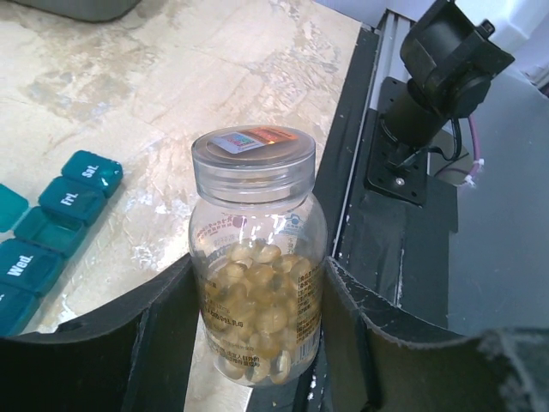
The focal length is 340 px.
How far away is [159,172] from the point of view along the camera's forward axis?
31.0 centimetres

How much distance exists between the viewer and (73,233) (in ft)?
0.819

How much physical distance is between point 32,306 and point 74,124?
0.574 ft

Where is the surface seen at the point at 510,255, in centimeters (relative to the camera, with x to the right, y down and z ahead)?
(25.1, 5.1, 35.9)

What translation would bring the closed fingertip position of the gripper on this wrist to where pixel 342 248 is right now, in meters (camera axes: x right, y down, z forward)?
(0.067, 0.013, 0.167)

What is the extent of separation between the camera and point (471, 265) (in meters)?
0.339

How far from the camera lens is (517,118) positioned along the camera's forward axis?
501 mm

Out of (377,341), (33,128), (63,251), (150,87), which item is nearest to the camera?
(377,341)

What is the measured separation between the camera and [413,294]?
0.306 meters

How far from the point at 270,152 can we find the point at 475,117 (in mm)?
485

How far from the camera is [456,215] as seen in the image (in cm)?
36.8

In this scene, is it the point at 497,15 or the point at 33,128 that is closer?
the point at 497,15

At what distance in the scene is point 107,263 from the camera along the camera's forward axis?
258 mm

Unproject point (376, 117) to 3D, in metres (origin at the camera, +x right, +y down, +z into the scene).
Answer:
(0.121, -0.115, 0.421)

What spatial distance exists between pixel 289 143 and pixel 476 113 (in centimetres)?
48.4

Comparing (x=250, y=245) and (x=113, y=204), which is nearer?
(x=250, y=245)

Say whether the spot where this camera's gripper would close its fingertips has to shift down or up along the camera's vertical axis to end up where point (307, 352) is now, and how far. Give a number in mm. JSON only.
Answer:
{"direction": "down", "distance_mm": 33}

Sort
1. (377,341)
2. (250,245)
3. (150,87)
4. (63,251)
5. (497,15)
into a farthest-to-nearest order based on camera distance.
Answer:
(150,87)
(497,15)
(63,251)
(250,245)
(377,341)

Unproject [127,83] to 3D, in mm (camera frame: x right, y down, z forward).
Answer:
(-162, -133, 352)

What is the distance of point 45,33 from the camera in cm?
35.7

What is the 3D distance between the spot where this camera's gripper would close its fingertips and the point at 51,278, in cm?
17.1

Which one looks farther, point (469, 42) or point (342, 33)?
point (342, 33)

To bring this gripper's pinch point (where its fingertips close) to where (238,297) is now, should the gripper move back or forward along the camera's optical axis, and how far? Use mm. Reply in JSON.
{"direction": "back", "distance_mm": 38}

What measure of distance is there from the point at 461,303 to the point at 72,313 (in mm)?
329

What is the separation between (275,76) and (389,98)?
0.152 metres

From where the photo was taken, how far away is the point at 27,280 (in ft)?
0.715
